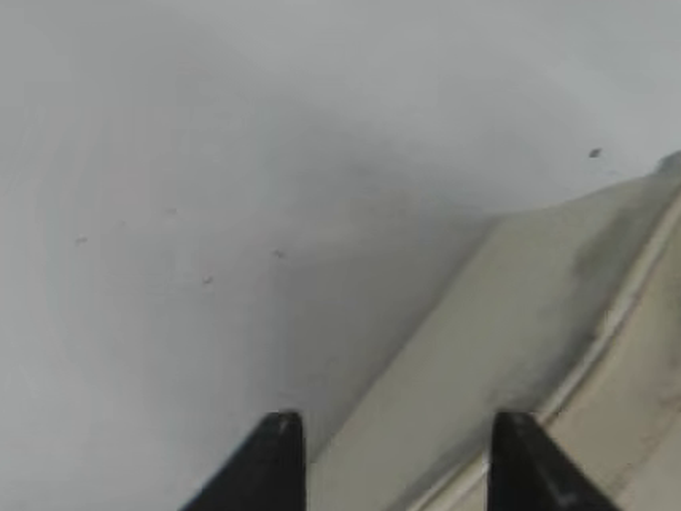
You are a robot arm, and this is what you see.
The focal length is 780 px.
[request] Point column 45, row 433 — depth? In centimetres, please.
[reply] 30.8 centimetres.
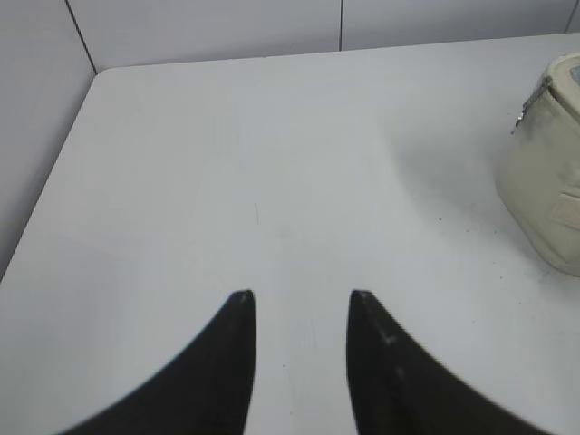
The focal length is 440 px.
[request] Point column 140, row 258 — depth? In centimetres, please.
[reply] 44.5 centimetres.
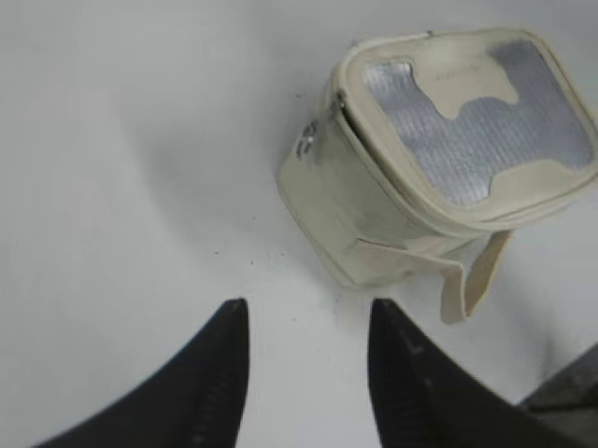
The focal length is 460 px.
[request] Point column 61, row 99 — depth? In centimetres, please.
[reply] 38.2 centimetres.
